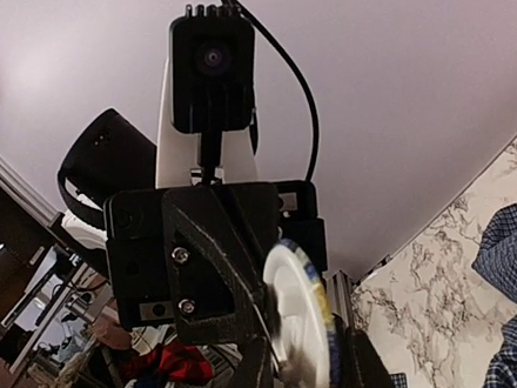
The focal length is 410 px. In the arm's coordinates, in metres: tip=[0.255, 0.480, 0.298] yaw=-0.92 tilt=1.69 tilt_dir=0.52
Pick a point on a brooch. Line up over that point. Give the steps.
Brooch: at (299, 321)
Spot straight below the gripper: (302, 352)
Offset right in the image ≈ 0.011 m
Offset up in the image ≈ -0.007 m (measured in the arm's xy plane; from this camera angle, the point appears above the landing spot)
Image right, in the arm's axes = (cos(yaw), sin(yaw)) = (cos(-0.92), sin(-0.92)) = (0.606, -0.796)
Image up, in the arm's axes = (-sin(yaw), cos(yaw)) = (0.796, 0.606)
Move = offset right × image right + offset up × image up = 0.011 × (0.606, -0.796) + (-0.007) × (0.796, 0.606) = (0.001, -0.013) m
Goal = tip + move = (0.255, 0.480) + (0.001, -0.013) = (0.256, 0.467) m
Distance to move = √(0.001² + (-0.013)²) = 0.013 m
Already lined up (within 0.02 m)? 0.013 < 0.02, so yes
